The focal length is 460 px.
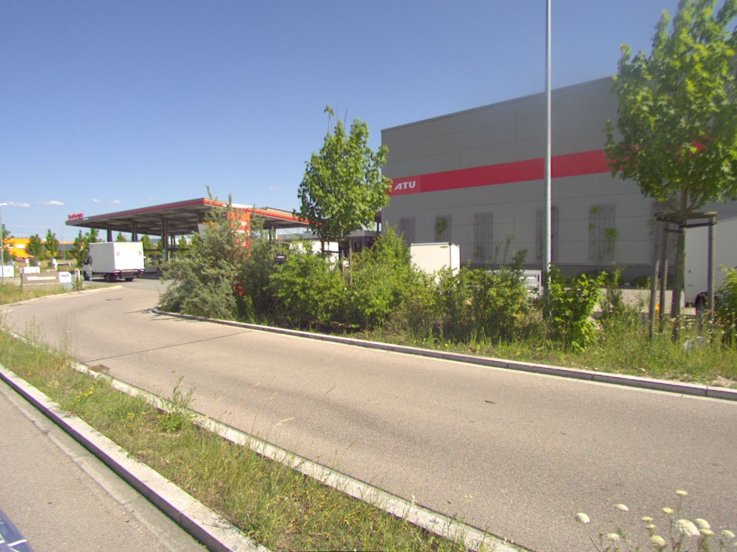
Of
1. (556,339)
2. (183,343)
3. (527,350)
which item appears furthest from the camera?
(183,343)

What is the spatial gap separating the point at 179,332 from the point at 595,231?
1850cm

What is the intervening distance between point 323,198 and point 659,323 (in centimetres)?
699

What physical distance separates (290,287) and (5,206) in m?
26.2

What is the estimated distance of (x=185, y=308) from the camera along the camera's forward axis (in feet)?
46.2

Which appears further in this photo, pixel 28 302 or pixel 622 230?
pixel 28 302

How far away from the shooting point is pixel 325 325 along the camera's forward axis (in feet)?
33.9

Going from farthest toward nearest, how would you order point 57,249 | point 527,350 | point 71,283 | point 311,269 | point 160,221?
1. point 57,249
2. point 160,221
3. point 71,283
4. point 311,269
5. point 527,350

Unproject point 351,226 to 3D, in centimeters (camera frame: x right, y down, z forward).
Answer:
(-44, -123, 1169)

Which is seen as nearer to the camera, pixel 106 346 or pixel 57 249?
pixel 106 346

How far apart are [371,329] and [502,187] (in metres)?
16.7

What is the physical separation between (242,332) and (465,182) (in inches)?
718

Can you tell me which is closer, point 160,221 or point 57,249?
point 160,221

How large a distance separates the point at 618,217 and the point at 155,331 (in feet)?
63.4

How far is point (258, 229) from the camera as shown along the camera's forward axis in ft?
45.5

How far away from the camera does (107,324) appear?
1304 centimetres

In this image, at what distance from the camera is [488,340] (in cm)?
789

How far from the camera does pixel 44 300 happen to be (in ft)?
77.6

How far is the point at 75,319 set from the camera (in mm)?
14687

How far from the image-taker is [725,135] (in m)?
6.49

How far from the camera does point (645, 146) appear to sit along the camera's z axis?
753cm

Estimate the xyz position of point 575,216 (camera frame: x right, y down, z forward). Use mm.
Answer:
(9562, -2688, 21892)

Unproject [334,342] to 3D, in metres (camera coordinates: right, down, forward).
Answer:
(-0.64, 1.21, 8.60)
